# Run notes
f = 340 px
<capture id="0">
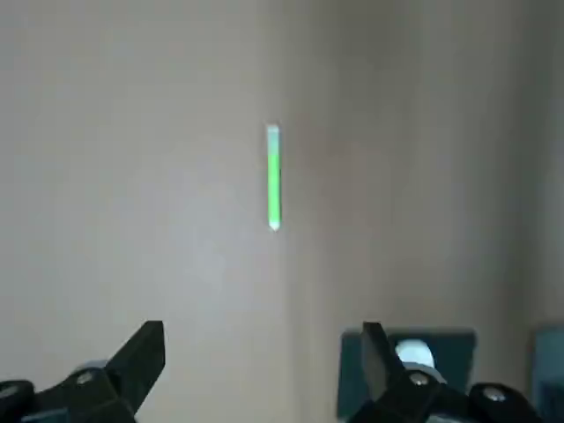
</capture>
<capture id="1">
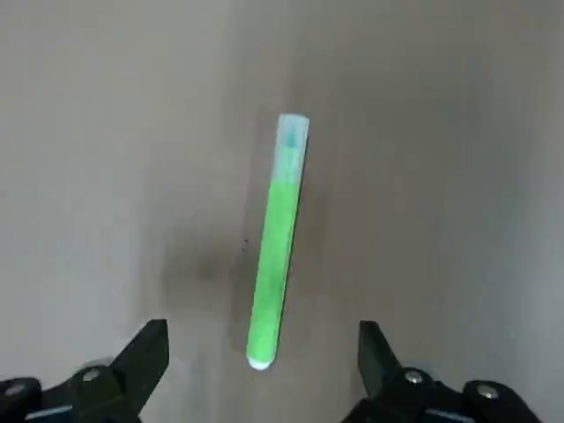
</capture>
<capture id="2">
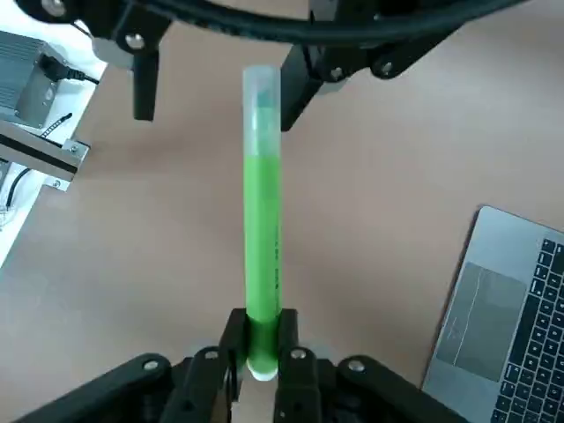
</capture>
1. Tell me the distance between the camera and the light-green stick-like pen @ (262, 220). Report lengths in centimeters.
13.7 cm.
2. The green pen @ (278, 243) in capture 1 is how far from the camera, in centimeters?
16.9 cm.
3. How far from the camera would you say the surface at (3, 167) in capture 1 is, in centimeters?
16.9 cm.
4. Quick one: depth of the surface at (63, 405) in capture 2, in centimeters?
8.5 cm.
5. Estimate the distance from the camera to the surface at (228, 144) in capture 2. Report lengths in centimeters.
50.5 cm.
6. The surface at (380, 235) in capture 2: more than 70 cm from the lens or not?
No.
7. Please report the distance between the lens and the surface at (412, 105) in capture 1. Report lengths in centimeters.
17.1 cm.
